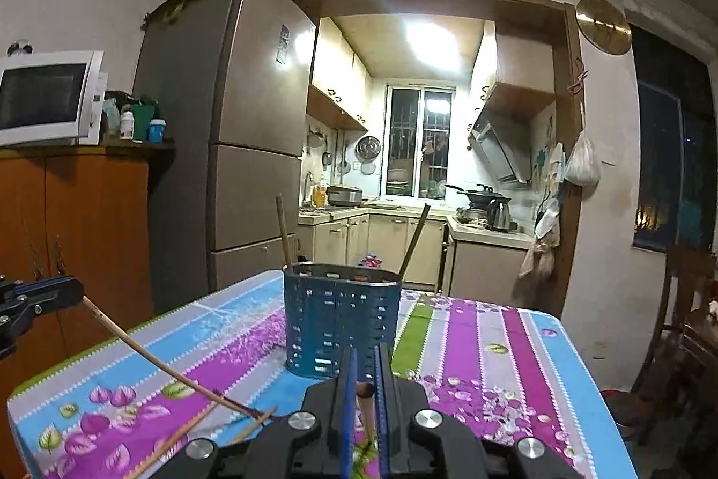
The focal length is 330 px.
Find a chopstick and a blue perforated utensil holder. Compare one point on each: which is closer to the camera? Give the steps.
Chopstick: pixel (183, 429), depth ≈ 28.6 cm
Blue perforated utensil holder: pixel (338, 306), depth ≈ 39.4 cm
Depths: 28.6 < 39.4
Answer: chopstick
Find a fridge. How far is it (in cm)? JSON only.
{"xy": [224, 59], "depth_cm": 82.0}
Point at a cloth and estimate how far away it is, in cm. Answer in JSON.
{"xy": [508, 371], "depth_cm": 45.9}
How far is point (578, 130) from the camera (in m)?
1.19
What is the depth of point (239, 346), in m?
0.48
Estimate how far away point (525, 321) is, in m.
0.66
